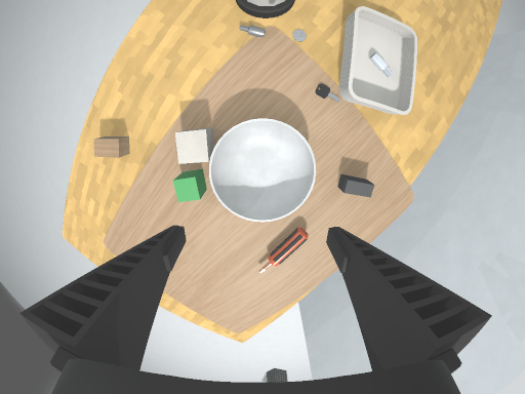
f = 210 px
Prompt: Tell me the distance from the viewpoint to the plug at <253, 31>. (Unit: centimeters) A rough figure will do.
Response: 23 cm

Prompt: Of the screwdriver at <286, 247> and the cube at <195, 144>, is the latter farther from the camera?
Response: no

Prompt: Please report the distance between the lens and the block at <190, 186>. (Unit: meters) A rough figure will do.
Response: 0.28 m

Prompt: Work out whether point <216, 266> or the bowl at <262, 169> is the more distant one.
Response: point <216, 266>

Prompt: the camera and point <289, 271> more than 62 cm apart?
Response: no

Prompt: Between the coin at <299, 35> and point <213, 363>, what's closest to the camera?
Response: the coin at <299, 35>

